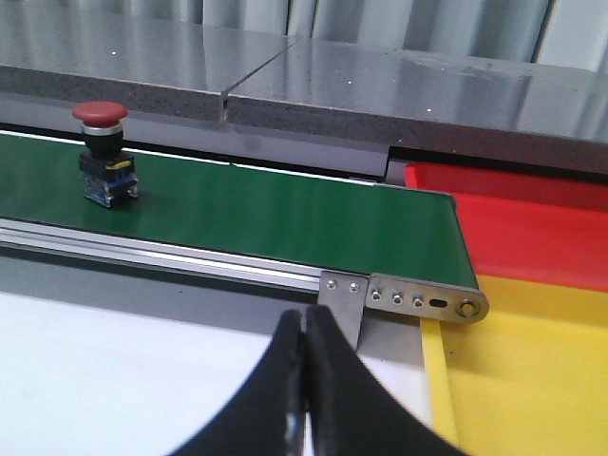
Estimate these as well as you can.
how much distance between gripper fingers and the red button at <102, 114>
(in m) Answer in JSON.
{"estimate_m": 0.287}
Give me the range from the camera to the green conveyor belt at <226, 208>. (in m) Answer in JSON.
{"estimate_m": 0.386}
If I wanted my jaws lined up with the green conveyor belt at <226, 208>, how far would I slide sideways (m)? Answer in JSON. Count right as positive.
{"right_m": -0.067}
